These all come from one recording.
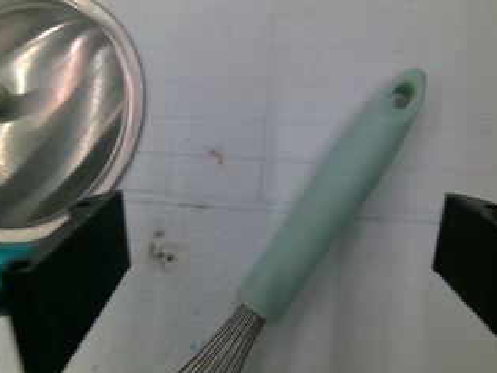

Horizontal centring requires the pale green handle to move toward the left.
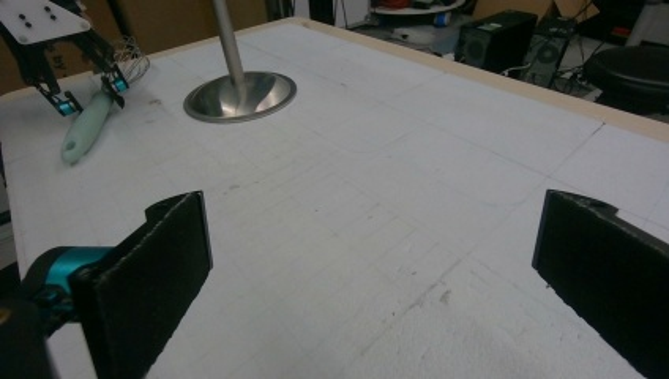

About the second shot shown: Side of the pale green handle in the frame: left.
